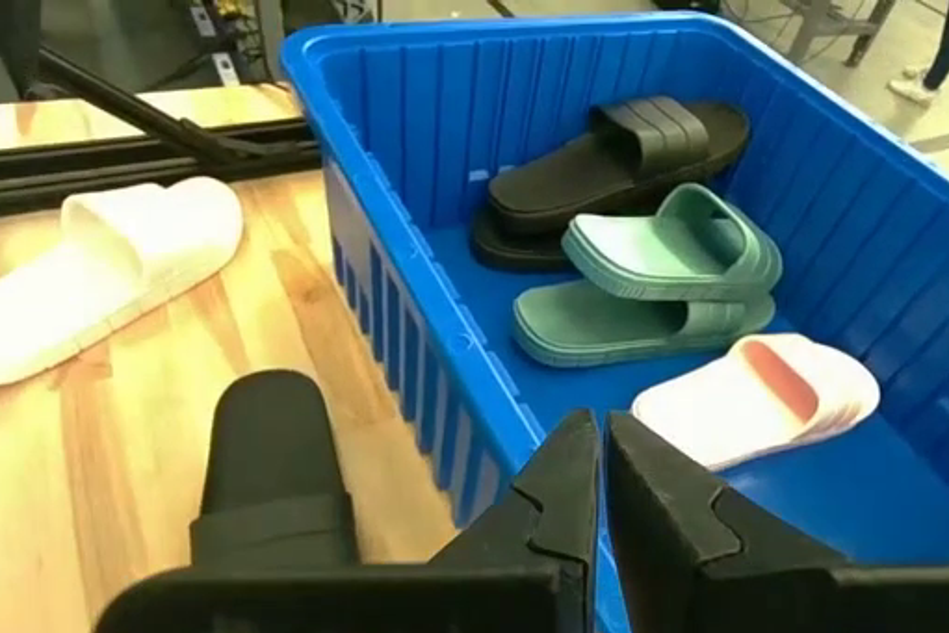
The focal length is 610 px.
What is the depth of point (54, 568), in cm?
35.7
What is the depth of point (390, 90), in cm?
48.6
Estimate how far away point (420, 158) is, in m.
0.547
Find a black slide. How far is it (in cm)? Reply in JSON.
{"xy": [275, 503], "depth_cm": 34.6}
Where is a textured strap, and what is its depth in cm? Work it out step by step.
Pixel: (652, 132)
Edges: (606, 144), (705, 127)
Apparent size = sqrt((705 - 606)^2 + (144 - 127)^2) = 100 px
True size: about 9.5 cm
Depth = focal length * true size / apparent size = 610 * 9.5 / 100 = 58.0 cm
